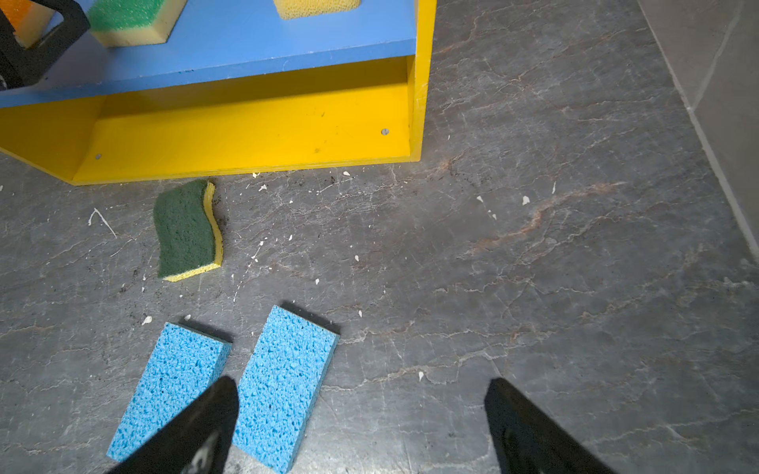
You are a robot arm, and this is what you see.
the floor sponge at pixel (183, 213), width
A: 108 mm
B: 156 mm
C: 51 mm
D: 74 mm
D
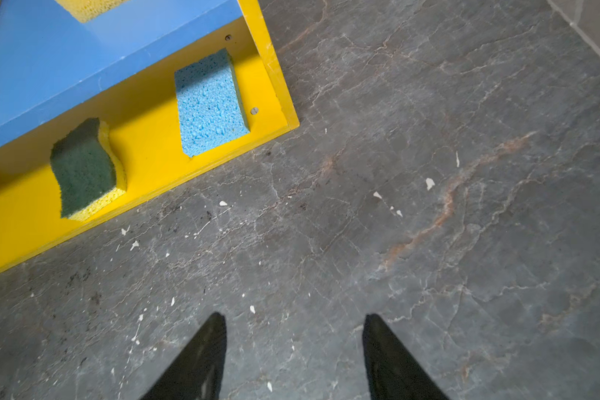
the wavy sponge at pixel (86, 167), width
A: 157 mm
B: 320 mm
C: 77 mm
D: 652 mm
C
